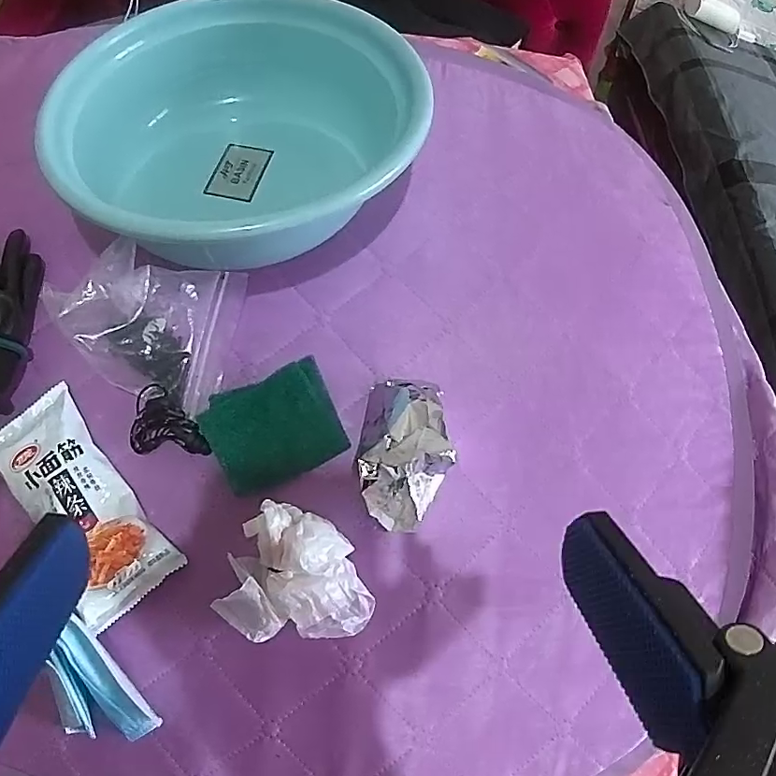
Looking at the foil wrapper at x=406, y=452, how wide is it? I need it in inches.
2.0 in.
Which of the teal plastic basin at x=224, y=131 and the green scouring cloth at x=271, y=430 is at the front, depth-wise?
The green scouring cloth.
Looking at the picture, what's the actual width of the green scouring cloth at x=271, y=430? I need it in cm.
7.4 cm.
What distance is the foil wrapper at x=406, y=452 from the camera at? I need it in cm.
28.6 cm.
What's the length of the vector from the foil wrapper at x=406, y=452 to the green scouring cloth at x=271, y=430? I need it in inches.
3.4 in.
